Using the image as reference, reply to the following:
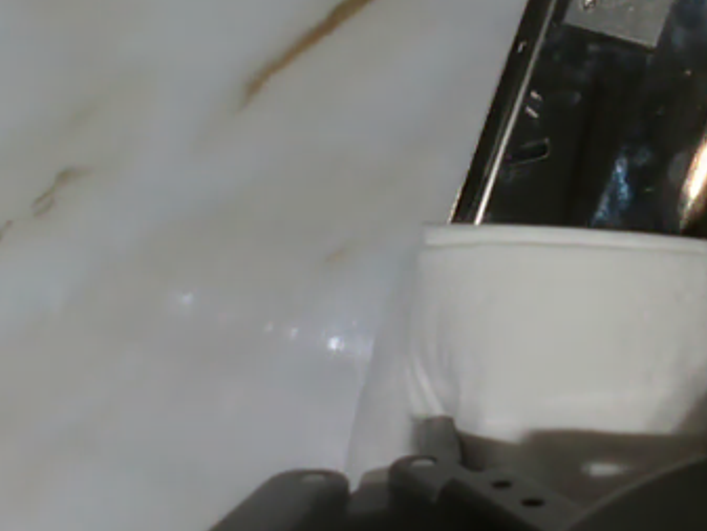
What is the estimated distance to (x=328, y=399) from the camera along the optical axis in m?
0.327

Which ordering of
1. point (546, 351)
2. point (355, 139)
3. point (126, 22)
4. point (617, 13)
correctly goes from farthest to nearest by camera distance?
point (126, 22) > point (355, 139) > point (617, 13) > point (546, 351)

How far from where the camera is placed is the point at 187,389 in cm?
34.0

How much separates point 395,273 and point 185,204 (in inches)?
3.18

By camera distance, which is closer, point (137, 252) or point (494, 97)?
point (494, 97)

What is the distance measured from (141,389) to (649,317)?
0.700 feet

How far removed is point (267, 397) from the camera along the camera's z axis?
332 mm

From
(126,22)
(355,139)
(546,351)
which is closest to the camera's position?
(546,351)

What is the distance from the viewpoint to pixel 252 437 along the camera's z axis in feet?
1.093

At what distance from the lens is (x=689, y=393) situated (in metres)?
0.178

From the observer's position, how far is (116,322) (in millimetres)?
349

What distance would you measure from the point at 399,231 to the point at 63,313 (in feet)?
0.416

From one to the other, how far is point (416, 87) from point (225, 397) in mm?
126

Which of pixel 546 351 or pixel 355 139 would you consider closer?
pixel 546 351

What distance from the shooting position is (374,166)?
1.071 ft

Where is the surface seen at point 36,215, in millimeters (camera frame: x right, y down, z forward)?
(-115, -19, 359)

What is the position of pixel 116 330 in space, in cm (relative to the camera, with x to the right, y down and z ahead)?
(-8.4, 2.3, 34.8)

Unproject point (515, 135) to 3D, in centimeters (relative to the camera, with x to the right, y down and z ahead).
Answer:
(5.4, -4.3, 31.1)

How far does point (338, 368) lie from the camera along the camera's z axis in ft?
1.071

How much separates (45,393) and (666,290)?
0.812ft

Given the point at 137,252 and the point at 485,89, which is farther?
the point at 137,252

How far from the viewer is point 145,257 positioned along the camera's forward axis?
1.139 feet

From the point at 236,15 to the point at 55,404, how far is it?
153 mm
